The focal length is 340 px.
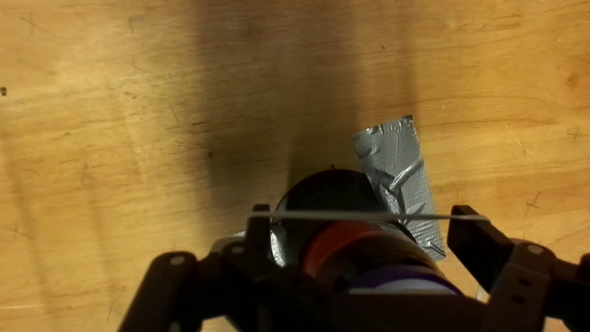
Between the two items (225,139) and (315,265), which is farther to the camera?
(225,139)

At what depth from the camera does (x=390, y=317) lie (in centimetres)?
8.6

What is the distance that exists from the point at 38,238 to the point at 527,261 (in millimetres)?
303

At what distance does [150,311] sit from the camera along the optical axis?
86mm

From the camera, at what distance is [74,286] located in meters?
0.262

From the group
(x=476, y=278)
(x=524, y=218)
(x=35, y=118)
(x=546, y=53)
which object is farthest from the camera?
(x=524, y=218)

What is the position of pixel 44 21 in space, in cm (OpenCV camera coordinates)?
(-16.8, -9.7, 22.6)

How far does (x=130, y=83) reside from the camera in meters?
0.238

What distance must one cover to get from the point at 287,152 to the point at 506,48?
184 millimetres

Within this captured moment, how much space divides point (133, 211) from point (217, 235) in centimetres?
6.5

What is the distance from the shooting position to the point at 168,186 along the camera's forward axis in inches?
10.00

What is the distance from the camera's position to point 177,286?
0.095 m

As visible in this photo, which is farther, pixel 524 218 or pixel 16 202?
pixel 524 218

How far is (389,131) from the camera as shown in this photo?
0.857 feet

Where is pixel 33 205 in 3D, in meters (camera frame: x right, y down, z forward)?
(-0.192, 0.028, 0.247)

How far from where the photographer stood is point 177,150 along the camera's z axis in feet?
0.819

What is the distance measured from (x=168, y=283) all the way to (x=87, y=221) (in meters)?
0.198
